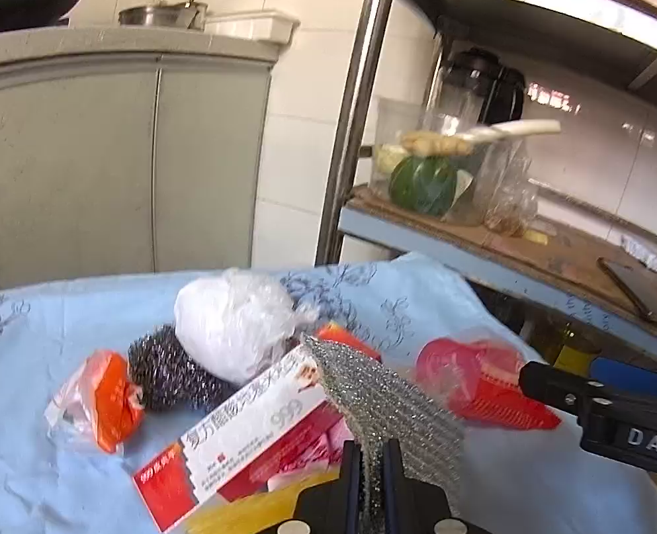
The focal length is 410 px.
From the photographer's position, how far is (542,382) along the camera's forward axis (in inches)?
6.55

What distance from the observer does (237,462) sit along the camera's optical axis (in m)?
0.16

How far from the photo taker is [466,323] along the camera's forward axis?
37.2 centimetres

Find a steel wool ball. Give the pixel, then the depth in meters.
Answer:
[171,374], 0.214 meters

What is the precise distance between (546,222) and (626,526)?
648 millimetres

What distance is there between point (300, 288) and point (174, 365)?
0.17 metres

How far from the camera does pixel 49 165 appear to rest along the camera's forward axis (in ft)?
1.93

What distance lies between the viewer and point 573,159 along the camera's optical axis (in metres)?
0.74

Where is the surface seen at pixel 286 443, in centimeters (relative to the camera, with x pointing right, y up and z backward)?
(-2.0, -7.7, -16.8)

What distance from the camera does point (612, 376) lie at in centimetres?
20.3

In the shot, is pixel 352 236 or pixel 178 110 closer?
pixel 352 236

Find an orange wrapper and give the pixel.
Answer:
[101, 397]

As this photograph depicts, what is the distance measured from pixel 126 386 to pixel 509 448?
0.796 ft

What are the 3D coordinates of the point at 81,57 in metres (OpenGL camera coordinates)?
(-0.438, 0.394, -0.558)

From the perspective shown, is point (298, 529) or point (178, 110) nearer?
point (298, 529)

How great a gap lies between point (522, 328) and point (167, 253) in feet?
2.79

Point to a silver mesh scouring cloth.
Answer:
(389, 403)

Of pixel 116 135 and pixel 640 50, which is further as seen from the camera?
pixel 116 135

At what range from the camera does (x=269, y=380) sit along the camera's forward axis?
195mm

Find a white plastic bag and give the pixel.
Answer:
(233, 317)

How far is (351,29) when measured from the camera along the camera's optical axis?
0.90m
